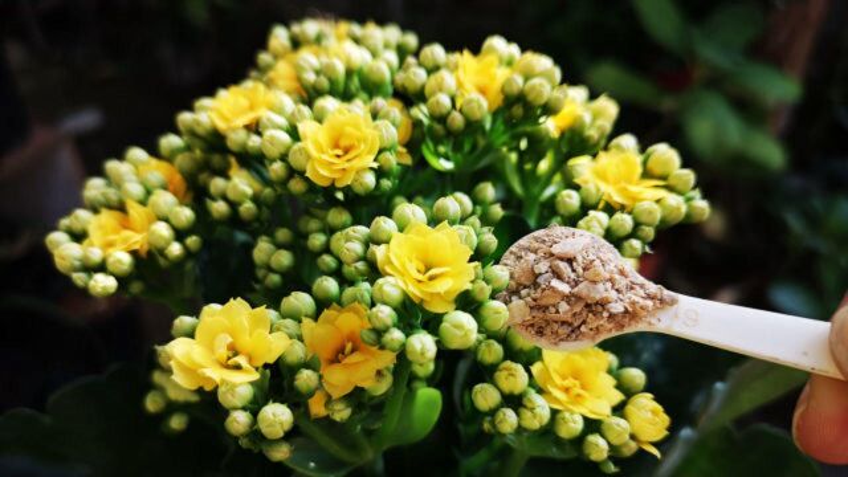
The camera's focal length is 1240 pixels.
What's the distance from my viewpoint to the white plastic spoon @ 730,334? The camera is 0.198 meters from the white plastic spoon @ 730,334.
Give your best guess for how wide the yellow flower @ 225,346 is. Maybe 0.018 meters.
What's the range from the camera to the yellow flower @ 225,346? About 0.198 meters.
